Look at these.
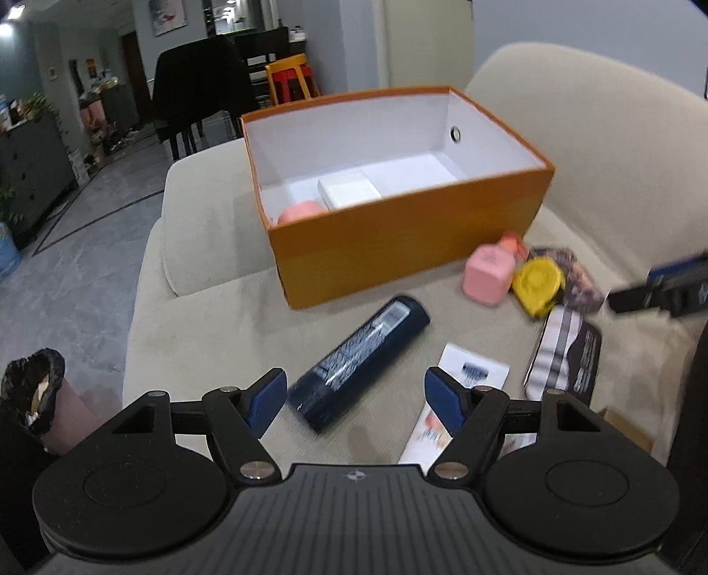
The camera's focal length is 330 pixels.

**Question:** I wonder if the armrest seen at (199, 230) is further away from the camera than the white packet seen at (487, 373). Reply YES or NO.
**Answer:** YES.

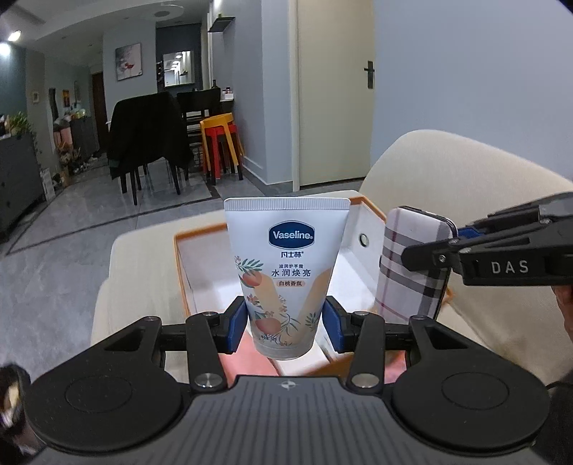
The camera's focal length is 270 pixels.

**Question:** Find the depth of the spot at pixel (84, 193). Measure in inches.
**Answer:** 92.2 inches.

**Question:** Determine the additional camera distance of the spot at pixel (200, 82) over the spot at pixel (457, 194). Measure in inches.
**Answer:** 137.7 inches.

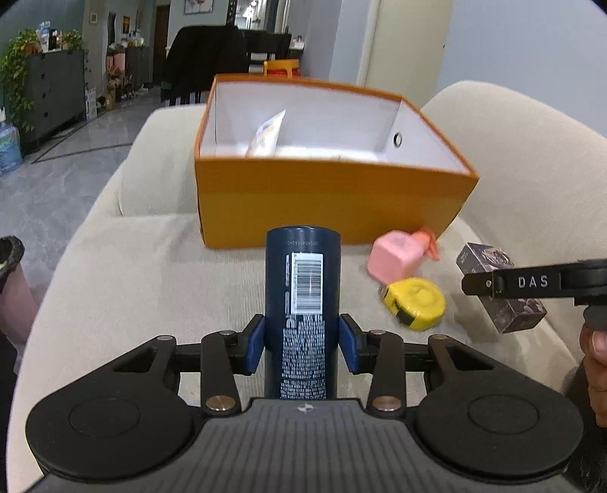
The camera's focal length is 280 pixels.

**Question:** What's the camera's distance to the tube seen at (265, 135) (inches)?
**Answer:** 13.3 inches.

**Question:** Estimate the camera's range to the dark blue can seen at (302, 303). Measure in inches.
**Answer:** 5.0 inches.

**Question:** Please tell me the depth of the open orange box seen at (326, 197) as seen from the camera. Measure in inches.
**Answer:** 9.8 inches.

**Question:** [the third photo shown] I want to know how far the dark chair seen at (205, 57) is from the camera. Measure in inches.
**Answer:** 61.1 inches.

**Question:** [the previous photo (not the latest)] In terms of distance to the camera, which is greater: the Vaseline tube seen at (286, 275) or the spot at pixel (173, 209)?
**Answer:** The spot at pixel (173, 209).

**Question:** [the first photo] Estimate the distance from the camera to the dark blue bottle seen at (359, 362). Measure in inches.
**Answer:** 9.3 inches.

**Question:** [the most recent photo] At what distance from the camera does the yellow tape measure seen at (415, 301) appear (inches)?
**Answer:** 9.1 inches.

